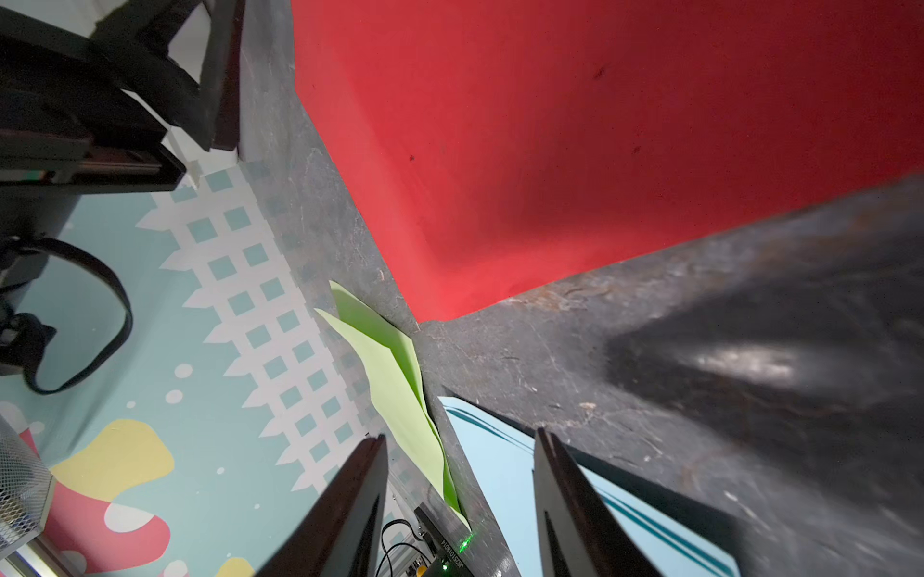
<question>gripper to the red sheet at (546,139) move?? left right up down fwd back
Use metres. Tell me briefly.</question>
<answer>Looks like 0.022 m right, 0.081 m up and 0.023 m forward.</answer>
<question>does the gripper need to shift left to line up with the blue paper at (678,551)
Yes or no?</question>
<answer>No</answer>
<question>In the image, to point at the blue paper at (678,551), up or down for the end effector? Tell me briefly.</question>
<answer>Direction: down.</answer>
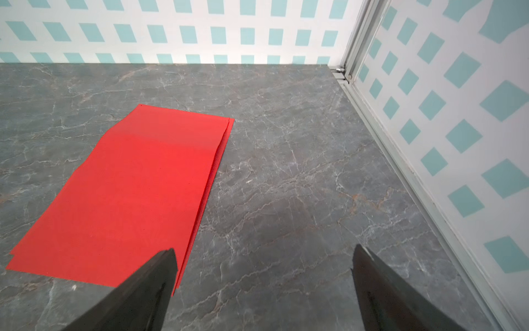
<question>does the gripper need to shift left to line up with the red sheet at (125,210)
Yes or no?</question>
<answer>Yes</answer>
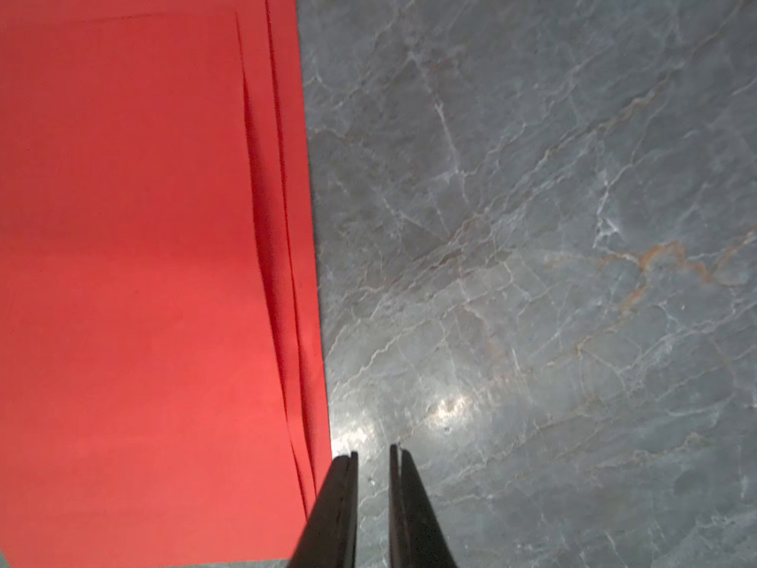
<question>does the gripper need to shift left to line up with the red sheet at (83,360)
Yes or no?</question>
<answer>Yes</answer>
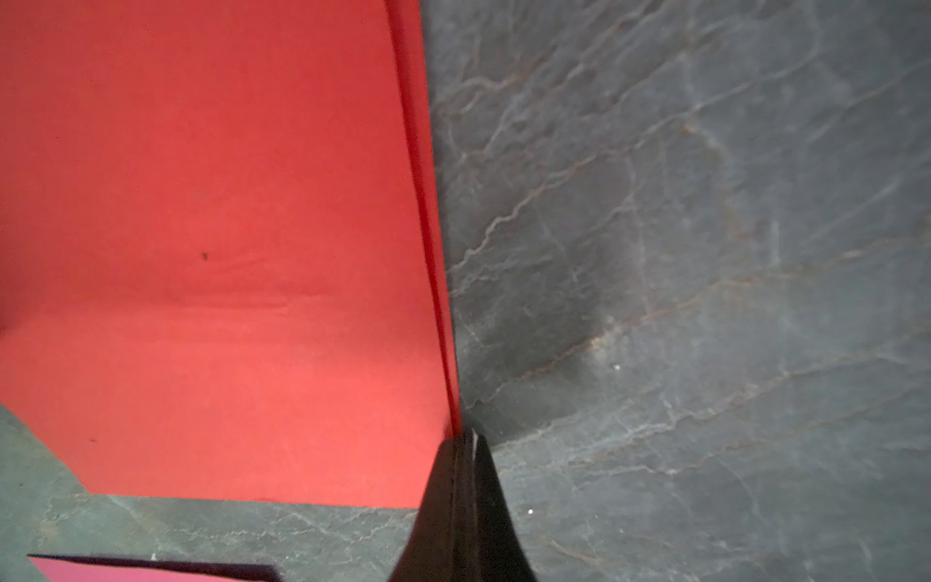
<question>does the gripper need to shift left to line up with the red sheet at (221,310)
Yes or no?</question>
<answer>Yes</answer>
